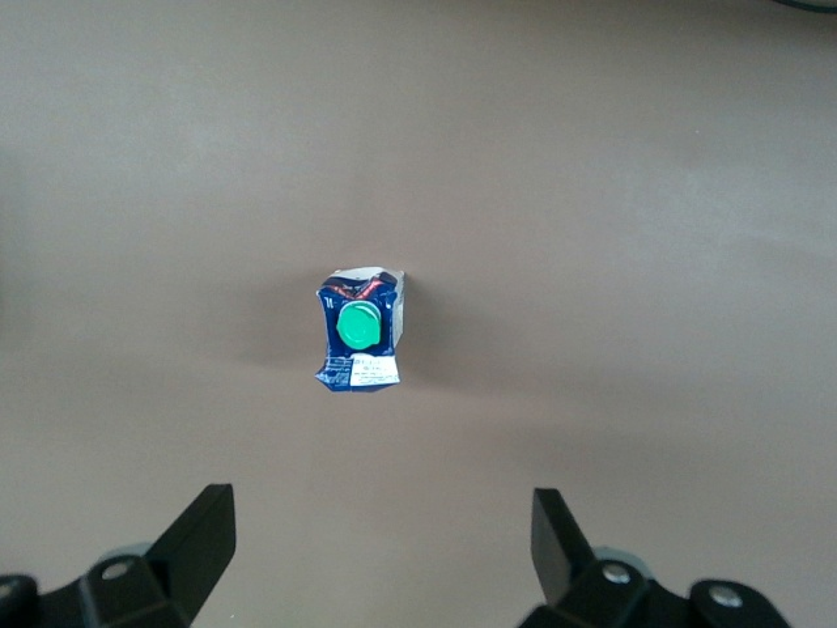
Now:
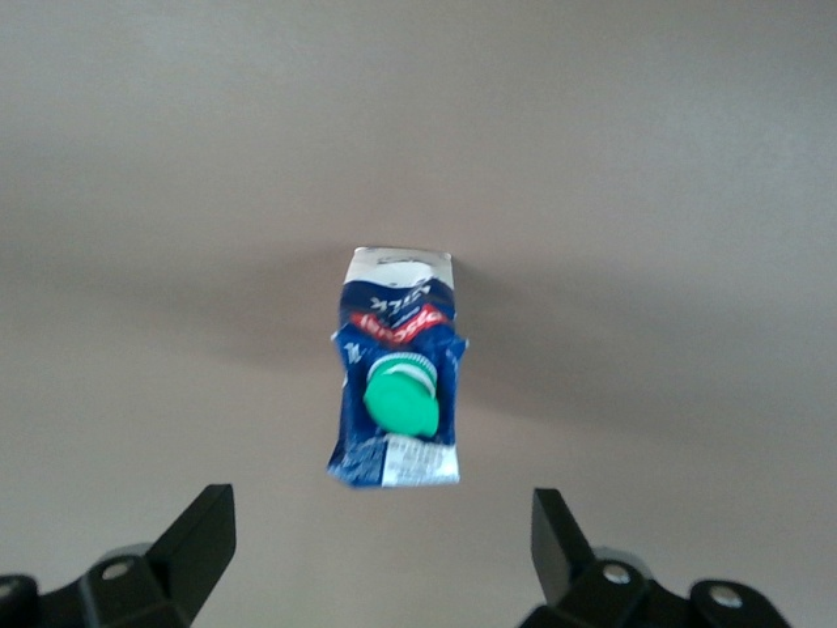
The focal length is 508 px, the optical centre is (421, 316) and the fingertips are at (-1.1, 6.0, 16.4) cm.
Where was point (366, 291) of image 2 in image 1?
[339, 281]
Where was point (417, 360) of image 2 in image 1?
[368, 304]
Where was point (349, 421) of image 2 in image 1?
[328, 343]
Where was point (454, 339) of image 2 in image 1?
[390, 291]
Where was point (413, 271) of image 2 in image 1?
[371, 270]
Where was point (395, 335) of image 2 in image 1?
[356, 297]
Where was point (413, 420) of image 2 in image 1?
[367, 335]
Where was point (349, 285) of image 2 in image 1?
[327, 279]
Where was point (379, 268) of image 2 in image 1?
[348, 271]
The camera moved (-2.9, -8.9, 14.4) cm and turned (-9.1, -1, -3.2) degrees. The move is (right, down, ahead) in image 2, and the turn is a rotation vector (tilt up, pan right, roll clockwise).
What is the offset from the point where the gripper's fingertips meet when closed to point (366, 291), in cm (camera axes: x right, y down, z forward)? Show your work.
Same point in image 1: (339, 281)
Lens distortion: small
Corrected for the turn = (339, 281) rotated by (9.1, 1, 3.2) degrees = (351, 194)
Parallax in y = 194 − 291 = -97 px
Pixels from centre = 194 − 316 = -122 px
Depth = (focal length × move down − pixels from centre × move ahead) ÷ parallax = (508 × (-8.9) − (-122) × 14.4) ÷ (-97) = (-4521.2 − (-1756.8)) ÷ (-97) = -2764.4 ÷ (-97) = 28.5 cm
Right of the camera = (x − centre x) × depth ÷ focal length = (366 − 421) × 28.5 ÷ 508 = -3.1 cm
Down from the camera = (y − centre y) × depth ÷ focal length = (291 − 316) × 28.5 ÷ 508 = -1.4 cm
Offset = (right, down, depth) − fingertips = (-3.1, -1.4, 28.5) − (-1.1, 6.0, 16.4) = (-2.0, -7.4, 12.1) cm
Between the fingers? no
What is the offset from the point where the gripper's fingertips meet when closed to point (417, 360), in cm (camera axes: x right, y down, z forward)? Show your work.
Same point in image 1: (368, 304)
Lens distortion: small
Corrected for the turn = (368, 304) rotated by (9.1, 1, 3.2) degrees = (379, 220)
Parallax in y = 220 − 360 = -140 px
Pixels from centre = 220 − 316 = -96 px
Depth = (focal length × move down − pixels from centre × move ahead) ÷ parallax = (508 × (-8.9) − (-96) × 14.4) ÷ (-140) = (-4521.2 − (-1382.4)) ÷ (-140) = -3138.8 ÷ (-140) = 22.4 cm
Right of the camera = (x − centre x) × depth ÷ focal length = (417 − 421) × 22.4 ÷ 508 = -0.2 cm
Down from the camera = (y − centre y) × depth ÷ focal length = (360 − 316) × 22.4 ÷ 508 = 1.9 cm
Offset = (right, down, depth) − fingertips = (-0.2, 1.9, 22.4) − (-1.1, 6.0, 16.4) = (0.9, -4.1, 6.0) cm
Between the fingers? no
